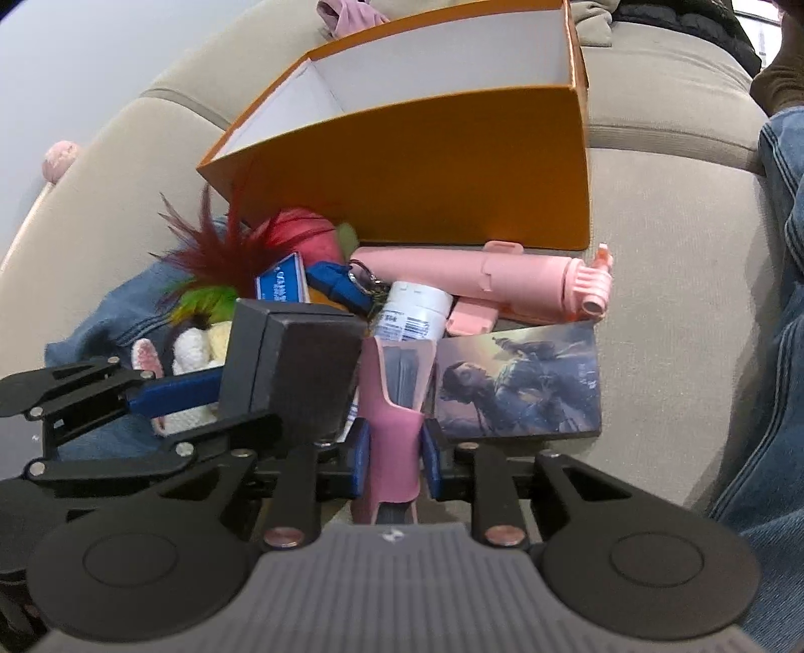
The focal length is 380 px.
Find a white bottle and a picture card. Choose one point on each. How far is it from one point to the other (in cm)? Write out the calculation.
White bottle: at (415, 312), depth ≈ 21.2 cm
Picture card: at (520, 384), depth ≈ 17.1 cm
Offset across the image ≈ 6.0 cm
Depth offset = 21.2 - 17.1 = 4.1 cm
Straight-line distance = √(offset across the image² + depth offset²) = √(6.0² + 4.1²) = 7.3 cm
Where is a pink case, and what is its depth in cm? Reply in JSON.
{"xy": [395, 441], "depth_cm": 12.3}
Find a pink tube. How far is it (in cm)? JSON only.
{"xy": [482, 281], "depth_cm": 19.1}
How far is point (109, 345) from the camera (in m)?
0.227
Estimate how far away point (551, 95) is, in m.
0.125
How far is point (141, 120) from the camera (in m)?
0.371
